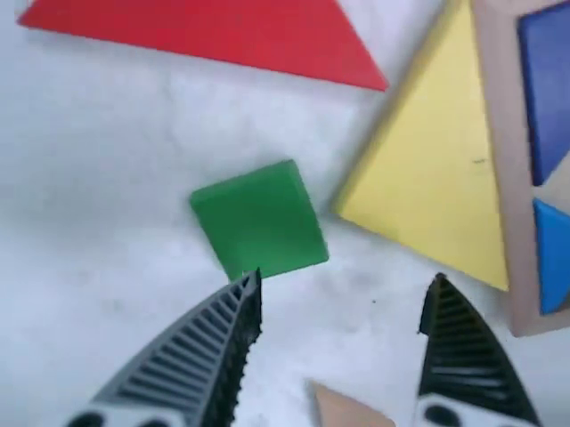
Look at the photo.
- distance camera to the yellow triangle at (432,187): 12 cm.
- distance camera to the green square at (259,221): 13 cm.
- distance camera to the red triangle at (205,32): 10 cm.
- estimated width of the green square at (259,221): 4 cm.
